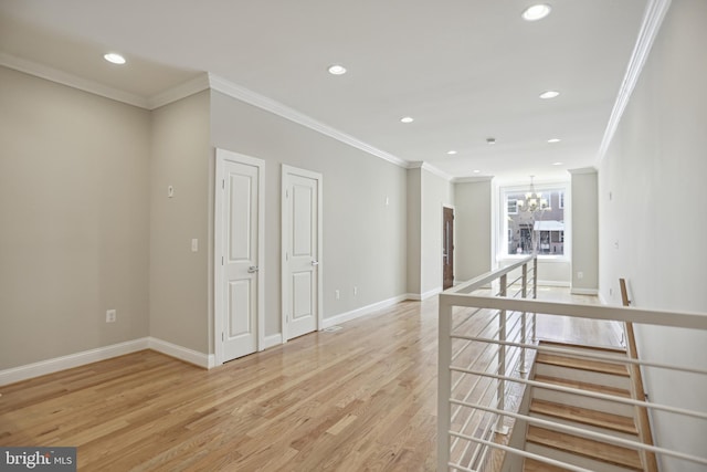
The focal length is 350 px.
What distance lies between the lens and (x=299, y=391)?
287 cm

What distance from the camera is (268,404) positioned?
266 cm

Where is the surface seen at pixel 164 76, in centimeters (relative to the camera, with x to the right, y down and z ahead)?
(-180, -151, 337)

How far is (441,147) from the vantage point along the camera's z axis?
5.93 metres

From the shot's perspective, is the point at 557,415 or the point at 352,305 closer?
the point at 557,415

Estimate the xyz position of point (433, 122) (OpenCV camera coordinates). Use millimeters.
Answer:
(1040, -1478, 4598)

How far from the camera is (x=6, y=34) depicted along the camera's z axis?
8.74 ft

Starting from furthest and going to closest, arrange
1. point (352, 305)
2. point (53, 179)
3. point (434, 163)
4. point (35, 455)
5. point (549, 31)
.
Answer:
1. point (434, 163)
2. point (352, 305)
3. point (53, 179)
4. point (549, 31)
5. point (35, 455)

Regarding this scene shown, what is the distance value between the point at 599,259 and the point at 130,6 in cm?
853

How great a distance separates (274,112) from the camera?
13.2ft

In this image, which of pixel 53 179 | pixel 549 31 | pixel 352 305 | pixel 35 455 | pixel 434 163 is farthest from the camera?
pixel 434 163

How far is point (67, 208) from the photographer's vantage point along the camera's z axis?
3.36 m

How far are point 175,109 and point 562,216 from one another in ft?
29.0

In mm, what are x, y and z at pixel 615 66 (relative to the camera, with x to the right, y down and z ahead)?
(2305, -1485, 3109)

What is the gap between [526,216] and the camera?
364 inches

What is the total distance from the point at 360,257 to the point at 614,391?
3.48m

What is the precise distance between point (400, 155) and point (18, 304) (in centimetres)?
548

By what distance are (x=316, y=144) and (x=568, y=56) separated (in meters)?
2.89

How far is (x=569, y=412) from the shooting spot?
11.6 ft

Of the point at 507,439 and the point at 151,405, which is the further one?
the point at 151,405

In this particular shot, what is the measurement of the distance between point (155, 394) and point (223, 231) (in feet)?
4.92

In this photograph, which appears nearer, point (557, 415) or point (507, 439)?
point (507, 439)

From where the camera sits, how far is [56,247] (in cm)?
329
